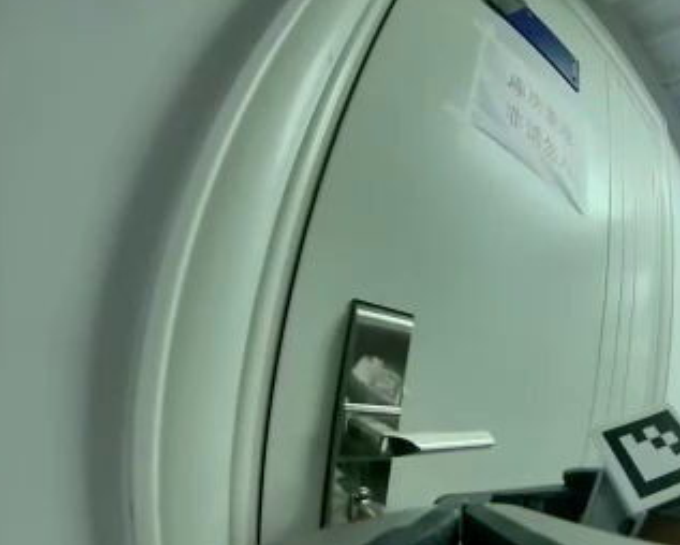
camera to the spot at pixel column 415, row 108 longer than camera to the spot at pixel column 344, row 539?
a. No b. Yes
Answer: b
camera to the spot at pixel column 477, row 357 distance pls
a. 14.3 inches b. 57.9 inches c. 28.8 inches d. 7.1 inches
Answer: a
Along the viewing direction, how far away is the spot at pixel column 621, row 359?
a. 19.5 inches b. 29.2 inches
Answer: a
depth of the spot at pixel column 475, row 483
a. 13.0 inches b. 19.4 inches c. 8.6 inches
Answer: a
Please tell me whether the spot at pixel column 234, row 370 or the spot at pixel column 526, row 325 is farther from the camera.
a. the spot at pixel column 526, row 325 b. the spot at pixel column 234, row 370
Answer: a
